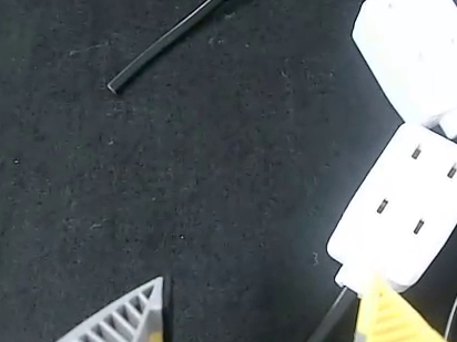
I need the length of the white plastic outlet block at pixel [414, 195]. I need it in cm.

5.7 cm or so.

What distance is the white plastic outlet block at pixel [414, 195] from the camera at? I need it in cm.

Roughly 15.8 cm from the viewpoint.

